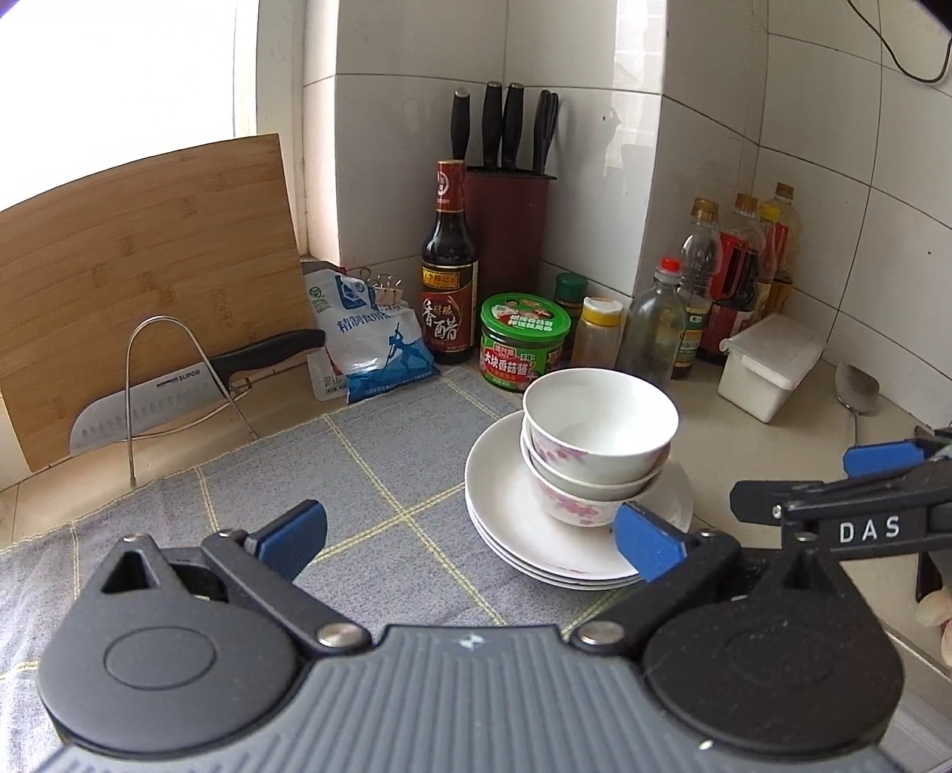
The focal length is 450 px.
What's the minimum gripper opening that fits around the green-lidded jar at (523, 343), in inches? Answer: 3.7 in.
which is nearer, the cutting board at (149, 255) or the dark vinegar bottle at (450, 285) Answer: The cutting board.
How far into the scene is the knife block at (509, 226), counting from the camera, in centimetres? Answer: 50.7 cm.
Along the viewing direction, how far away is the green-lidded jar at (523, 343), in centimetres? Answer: 46.7 cm.
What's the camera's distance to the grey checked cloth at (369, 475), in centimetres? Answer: 38.6 cm.
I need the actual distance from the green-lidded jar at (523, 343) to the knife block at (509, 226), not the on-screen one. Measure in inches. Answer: 6.1 in.
